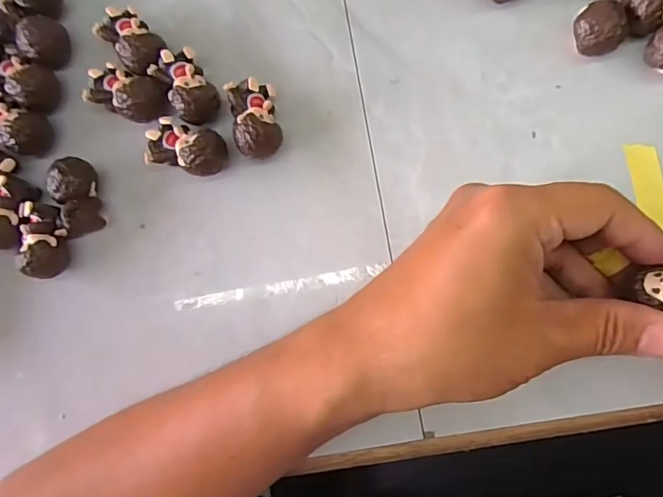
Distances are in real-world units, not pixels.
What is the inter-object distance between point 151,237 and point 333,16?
0.521ft

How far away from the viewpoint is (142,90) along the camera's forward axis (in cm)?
28.1

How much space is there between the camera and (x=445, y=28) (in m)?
0.28

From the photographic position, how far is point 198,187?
0.29 metres

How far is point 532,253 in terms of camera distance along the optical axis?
0.20m

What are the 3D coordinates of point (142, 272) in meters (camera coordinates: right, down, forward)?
(-0.104, 0.013, 0.293)

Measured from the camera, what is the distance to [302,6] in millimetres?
295

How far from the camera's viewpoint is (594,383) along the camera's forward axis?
0.26m

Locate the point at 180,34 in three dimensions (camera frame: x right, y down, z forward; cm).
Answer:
(-8.4, -11.9, 29.7)

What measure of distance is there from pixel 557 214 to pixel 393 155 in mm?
107

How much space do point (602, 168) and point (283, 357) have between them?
0.607 ft

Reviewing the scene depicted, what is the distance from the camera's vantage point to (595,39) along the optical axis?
0.25m

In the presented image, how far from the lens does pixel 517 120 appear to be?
0.27 meters

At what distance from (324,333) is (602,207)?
121 mm

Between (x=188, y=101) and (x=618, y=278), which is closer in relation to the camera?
(x=618, y=278)

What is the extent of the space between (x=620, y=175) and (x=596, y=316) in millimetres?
94

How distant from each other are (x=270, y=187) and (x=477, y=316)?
0.14 meters

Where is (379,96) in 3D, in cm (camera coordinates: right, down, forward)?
(2.6, -8.3, 28.5)

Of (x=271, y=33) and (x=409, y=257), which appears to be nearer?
(x=409, y=257)

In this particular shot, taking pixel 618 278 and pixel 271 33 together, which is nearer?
pixel 618 278

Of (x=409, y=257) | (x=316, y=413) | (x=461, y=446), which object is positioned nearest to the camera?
(x=316, y=413)

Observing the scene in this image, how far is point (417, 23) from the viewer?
284mm

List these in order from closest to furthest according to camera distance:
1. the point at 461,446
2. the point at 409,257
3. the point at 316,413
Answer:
the point at 316,413, the point at 409,257, the point at 461,446
